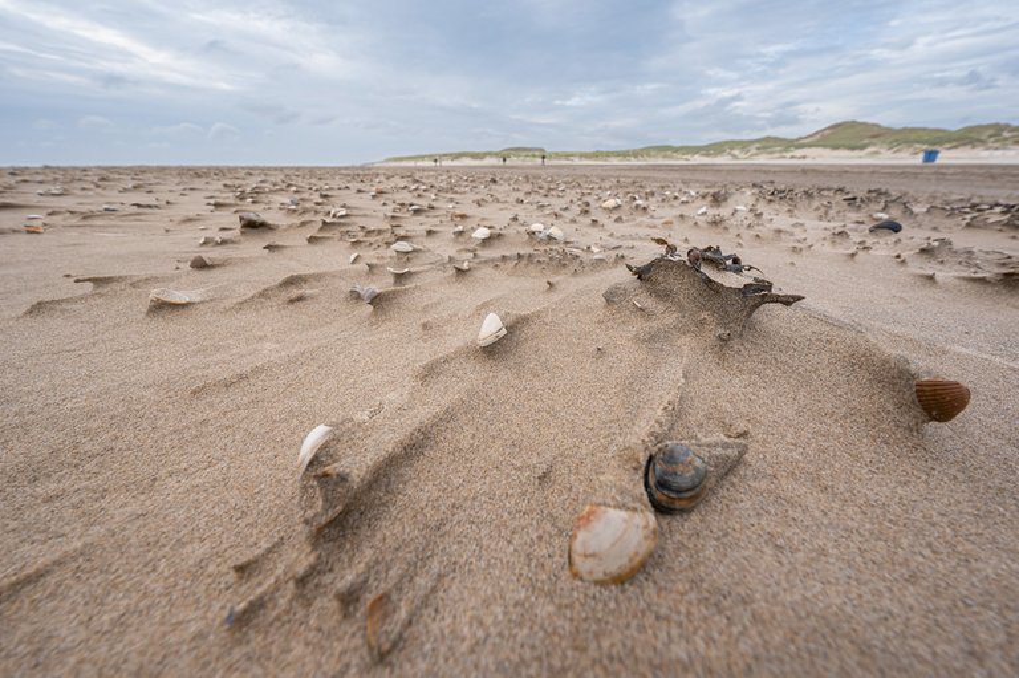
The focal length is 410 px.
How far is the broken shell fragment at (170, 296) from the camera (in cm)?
39.1
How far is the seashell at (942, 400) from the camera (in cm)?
21.1
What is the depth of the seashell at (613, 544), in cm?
15.0
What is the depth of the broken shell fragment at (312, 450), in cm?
20.0
